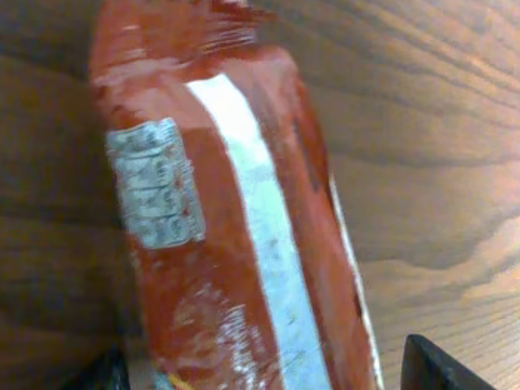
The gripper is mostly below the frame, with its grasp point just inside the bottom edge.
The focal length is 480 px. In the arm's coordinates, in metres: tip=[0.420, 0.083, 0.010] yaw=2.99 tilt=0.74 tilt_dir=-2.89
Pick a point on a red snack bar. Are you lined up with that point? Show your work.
Red snack bar: pixel (255, 316)
Spot straight below the gripper: (248, 386)
Error right in the image ~ -0.008 m
Error up in the image ~ 0.020 m
Image right, in the arm's axes = (cos(yaw), sin(yaw)) = (cos(2.99), sin(2.99)) = (-0.989, 0.151)
Image up, in the arm's axes = (-sin(yaw), cos(yaw)) = (-0.151, -0.989)
Move = error right * image right + error up * image up = -0.008 * (-0.989, 0.151) + 0.020 * (-0.151, -0.989) = (0.005, -0.021) m
Target = tip + move = (0.420, 0.083) + (0.005, -0.021) = (0.425, 0.062) m
Length of the move = sqrt(0.005**2 + (-0.021)**2) = 0.022 m
Lined up (within 0.02 m)? 0.022 >= 0.02, so no
